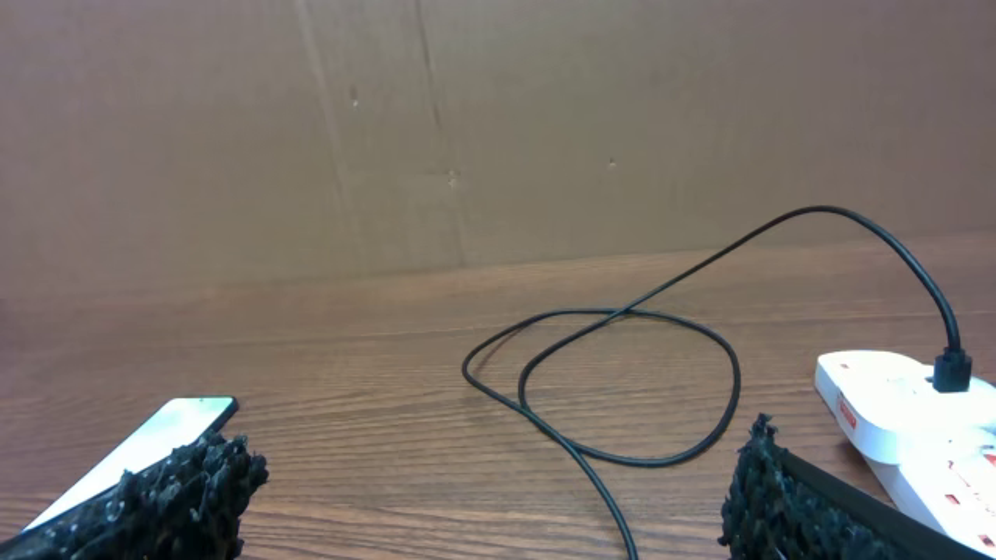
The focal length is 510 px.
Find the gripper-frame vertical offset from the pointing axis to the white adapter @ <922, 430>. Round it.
down by 11 centimetres
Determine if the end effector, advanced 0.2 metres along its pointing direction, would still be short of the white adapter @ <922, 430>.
no
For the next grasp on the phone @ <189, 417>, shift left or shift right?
left
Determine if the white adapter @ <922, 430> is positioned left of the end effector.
no
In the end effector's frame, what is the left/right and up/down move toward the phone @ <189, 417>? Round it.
left by 27 centimetres; down by 22 centimetres
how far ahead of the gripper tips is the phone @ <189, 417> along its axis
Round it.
about 27 centimetres
